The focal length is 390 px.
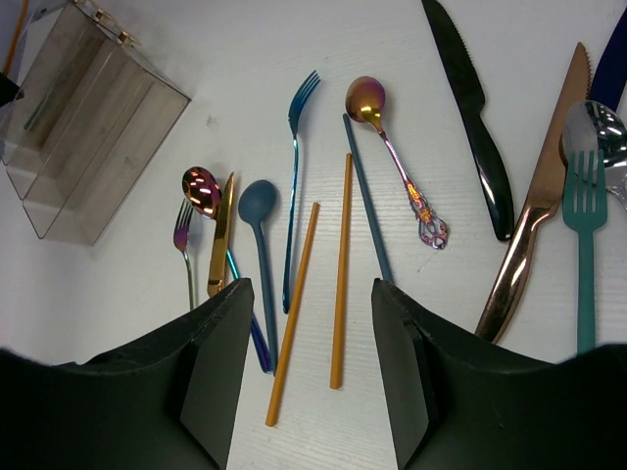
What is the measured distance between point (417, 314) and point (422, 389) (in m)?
0.027

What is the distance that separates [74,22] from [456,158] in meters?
0.534

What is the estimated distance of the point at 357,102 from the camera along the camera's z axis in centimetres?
31.2

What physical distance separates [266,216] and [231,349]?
244 mm

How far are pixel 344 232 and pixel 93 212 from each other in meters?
0.334

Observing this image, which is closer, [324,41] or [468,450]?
[468,450]

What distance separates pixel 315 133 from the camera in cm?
34.3

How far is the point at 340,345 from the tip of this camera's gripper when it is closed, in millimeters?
161

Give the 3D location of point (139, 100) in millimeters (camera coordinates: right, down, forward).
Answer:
(-212, -166, 477)

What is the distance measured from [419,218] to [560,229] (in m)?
0.088

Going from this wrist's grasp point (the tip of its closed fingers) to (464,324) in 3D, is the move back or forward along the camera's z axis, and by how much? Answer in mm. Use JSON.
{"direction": "forward", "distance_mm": 109}

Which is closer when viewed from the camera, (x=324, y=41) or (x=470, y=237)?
(x=470, y=237)

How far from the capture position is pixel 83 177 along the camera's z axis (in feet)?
1.562

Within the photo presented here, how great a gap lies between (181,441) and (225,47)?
1.417 ft

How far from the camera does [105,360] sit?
7.0 cm

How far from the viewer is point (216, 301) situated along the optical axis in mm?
115

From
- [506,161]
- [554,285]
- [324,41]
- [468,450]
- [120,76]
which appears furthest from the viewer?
[120,76]

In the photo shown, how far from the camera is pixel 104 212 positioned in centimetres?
46.6

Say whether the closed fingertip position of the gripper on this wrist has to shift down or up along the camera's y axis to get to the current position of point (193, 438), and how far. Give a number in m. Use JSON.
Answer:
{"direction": "down", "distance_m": 0.022}

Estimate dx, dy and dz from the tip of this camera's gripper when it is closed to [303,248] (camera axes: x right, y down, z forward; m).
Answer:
(-0.006, -0.008, 0.176)

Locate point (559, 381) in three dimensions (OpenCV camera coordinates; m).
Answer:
(0.026, 0.015, 0.040)

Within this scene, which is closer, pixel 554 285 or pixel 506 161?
pixel 554 285

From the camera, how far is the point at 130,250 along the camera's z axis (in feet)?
1.435

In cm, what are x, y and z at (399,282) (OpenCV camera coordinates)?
(6.6, 3.6, 28.5)

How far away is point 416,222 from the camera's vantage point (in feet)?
0.938

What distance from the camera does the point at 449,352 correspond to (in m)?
0.075

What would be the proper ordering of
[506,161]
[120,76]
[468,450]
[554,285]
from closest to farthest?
[468,450] < [554,285] < [506,161] < [120,76]
